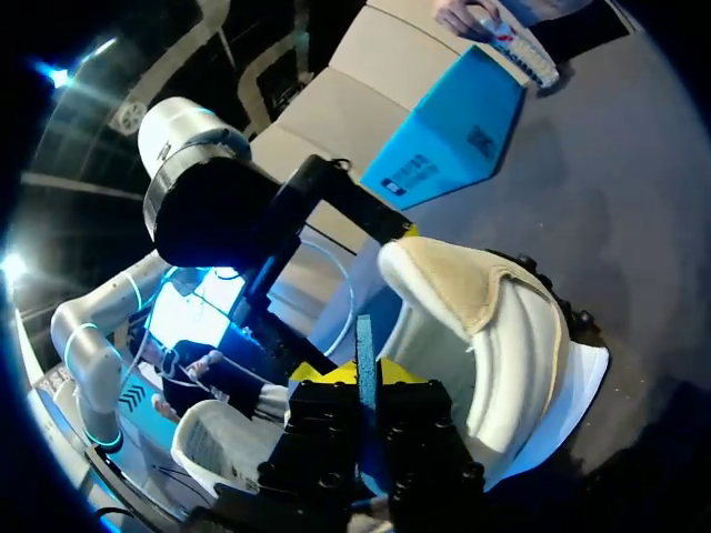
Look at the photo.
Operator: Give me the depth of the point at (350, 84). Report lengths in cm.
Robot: 170.2
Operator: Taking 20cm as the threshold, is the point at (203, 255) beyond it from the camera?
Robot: No.
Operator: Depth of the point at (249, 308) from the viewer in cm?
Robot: 14.4
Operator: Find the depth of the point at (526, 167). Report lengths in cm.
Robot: 21.8
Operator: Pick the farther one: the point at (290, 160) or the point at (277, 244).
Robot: point at (290, 160)
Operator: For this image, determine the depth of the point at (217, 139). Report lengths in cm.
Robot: 13.4
